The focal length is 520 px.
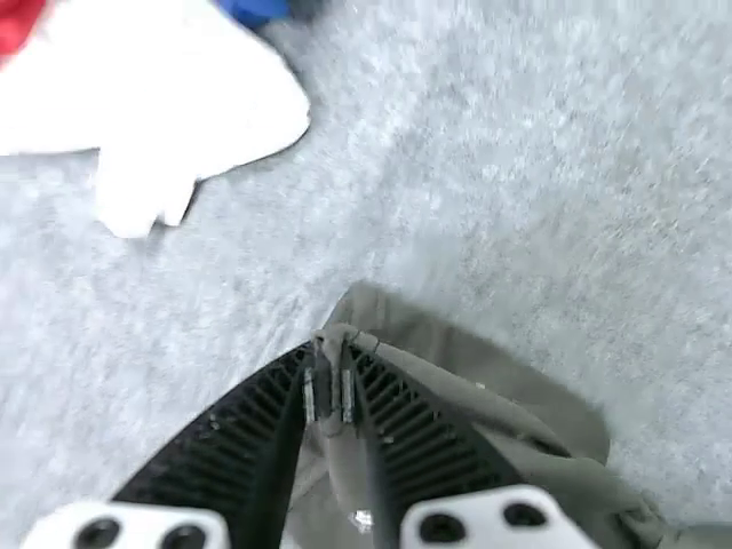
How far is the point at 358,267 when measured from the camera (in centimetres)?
26.4

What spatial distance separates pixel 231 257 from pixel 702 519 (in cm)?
29.0

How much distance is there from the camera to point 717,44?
0.26 meters

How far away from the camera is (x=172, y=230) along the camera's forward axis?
0.26 m

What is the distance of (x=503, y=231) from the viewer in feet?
0.87

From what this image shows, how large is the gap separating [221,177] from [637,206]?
21.2cm

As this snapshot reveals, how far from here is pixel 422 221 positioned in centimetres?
26.2

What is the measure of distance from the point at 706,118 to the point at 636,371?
135 millimetres

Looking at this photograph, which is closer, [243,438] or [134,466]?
[243,438]

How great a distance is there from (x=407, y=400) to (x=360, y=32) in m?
0.21

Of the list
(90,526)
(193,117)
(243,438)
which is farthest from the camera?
(193,117)

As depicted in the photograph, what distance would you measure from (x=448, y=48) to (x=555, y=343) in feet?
0.52

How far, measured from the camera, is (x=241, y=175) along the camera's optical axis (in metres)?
0.26

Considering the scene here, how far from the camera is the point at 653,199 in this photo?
0.879ft

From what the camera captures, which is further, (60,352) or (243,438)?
(60,352)

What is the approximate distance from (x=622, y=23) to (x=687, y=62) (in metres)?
0.04

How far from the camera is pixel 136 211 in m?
0.26

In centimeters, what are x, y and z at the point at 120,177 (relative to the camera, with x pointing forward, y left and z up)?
(25.6, 11.4, 4.4)

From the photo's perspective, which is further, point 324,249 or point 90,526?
point 324,249

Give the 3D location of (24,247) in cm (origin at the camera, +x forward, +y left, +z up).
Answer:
(25.9, 16.3, 1.0)

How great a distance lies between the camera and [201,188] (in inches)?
10.20

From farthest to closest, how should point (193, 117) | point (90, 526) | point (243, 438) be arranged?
point (193, 117), point (243, 438), point (90, 526)

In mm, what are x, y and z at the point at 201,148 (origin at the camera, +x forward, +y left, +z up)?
(256, 74, 59)
